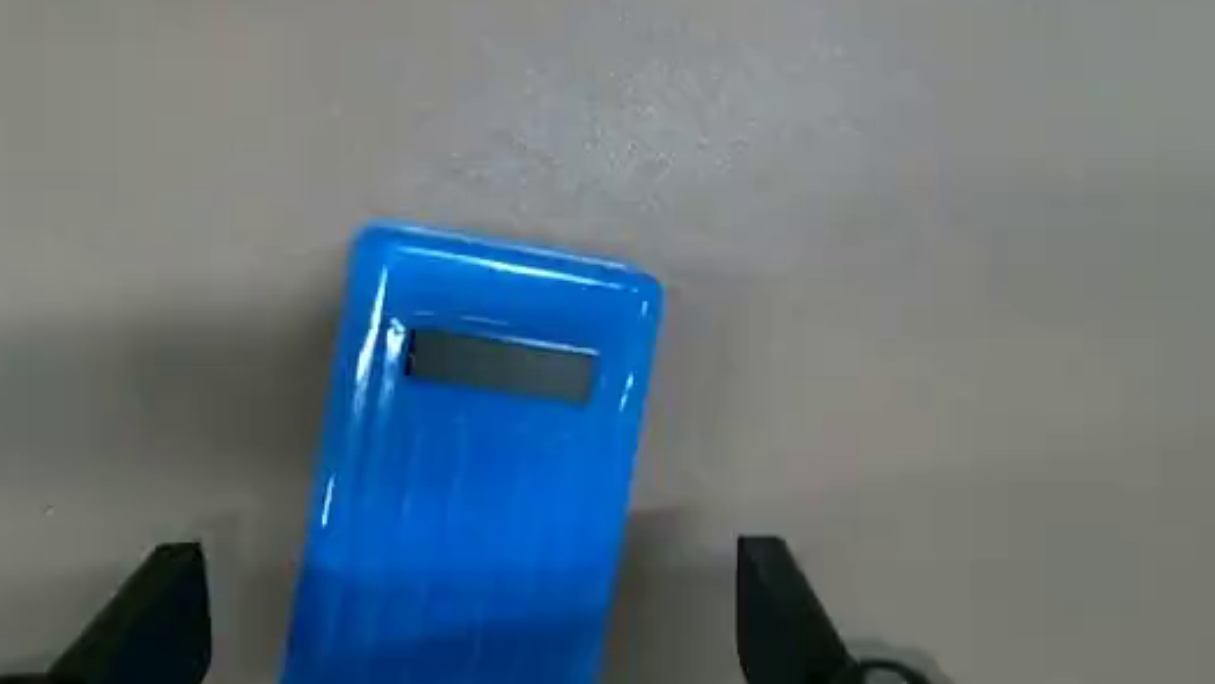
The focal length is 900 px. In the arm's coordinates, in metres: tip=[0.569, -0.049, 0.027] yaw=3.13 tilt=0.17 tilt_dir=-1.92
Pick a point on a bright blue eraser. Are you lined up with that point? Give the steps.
Bright blue eraser: pixel (483, 483)
Spot straight below the gripper: (480, 545)
Error right in the picture ≈ 0.001 m
Error up in the picture ≈ 0.015 m
Picture right, in the arm's axes = (cos(yaw), sin(yaw)) = (cos(3.13), sin(3.13)) = (-1.000, 0.012)
Picture up, in the arm's axes = (-sin(yaw), cos(yaw)) = (-0.012, -1.000)
Move = error right × picture right + error up × picture up = 0.001 × (-1.000, 0.012) + 0.015 × (-0.012, -1.000) = (-0.001, -0.015) m
New position = tip + move = (0.569, -0.049) + (-0.001, -0.015) = (0.568, -0.064) m
Length of the move = √((-0.001)² + (-0.015)²) = 0.015 m
Lined up (within 0.02 m)? 0.015 < 0.02, so yes
